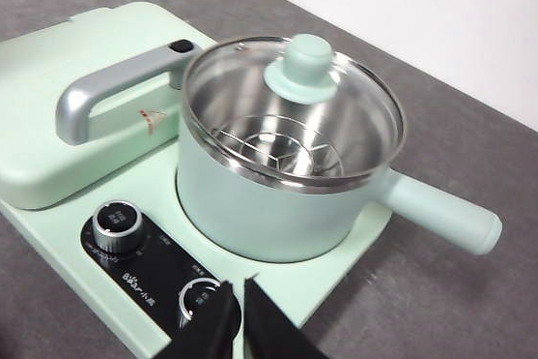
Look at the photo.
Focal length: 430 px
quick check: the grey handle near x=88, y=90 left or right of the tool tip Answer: left
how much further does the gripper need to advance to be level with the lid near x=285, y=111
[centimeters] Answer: 26.5
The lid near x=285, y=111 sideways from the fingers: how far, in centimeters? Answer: right 4.1
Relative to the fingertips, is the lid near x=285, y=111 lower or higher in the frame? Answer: higher
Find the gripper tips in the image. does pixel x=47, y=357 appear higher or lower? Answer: lower
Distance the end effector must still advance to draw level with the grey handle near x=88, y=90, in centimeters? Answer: 20.6
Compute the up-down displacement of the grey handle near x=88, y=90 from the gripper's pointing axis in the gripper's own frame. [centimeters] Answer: up 2.6
